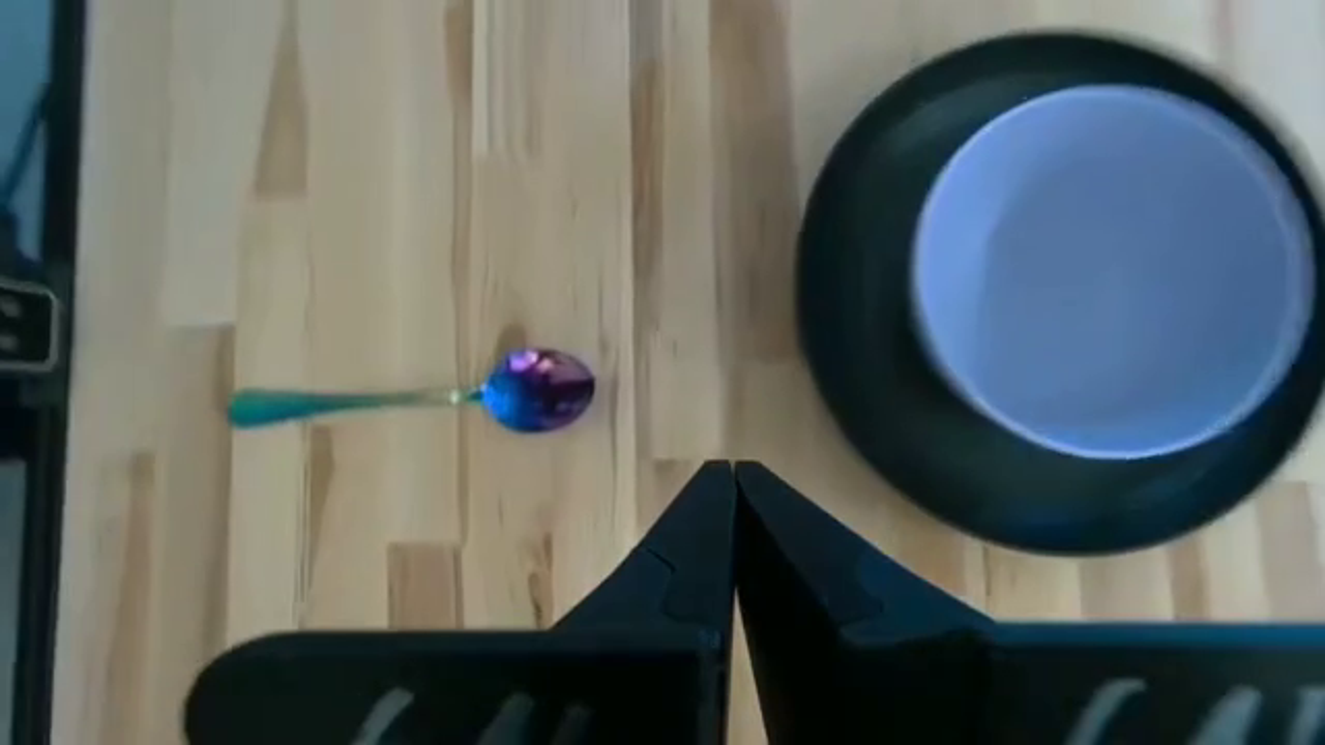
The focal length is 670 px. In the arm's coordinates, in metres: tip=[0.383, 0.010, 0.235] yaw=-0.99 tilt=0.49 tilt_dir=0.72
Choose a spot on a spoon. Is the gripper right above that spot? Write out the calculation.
Spoon: at (535, 392)
Where the gripper would land: (729, 469)
Offset right in the picture ≈ -0.098 m
Offset up in the picture ≈ 0.039 m
Picture right, in the arm's axes = (cos(yaw), sin(yaw)) = (cos(-0.99), sin(-0.99)) = (0.549, -0.836)
Picture up, in the arm's axes = (-sin(yaw), cos(yaw)) = (0.836, 0.549)
Move = offset right · picture right + offset up · picture up = -0.098 · (0.549, -0.836) + 0.039 · (0.836, 0.549) = (-0.021, 0.103) m
Goal = tip + move = (0.383, 0.010) + (-0.021, 0.103) = (0.362, 0.113) m
Distance to move = √((-0.021)² + 0.103²) = 0.105 m
Lined up (within 0.02 m)? 0.105 ≥ 0.02, so no
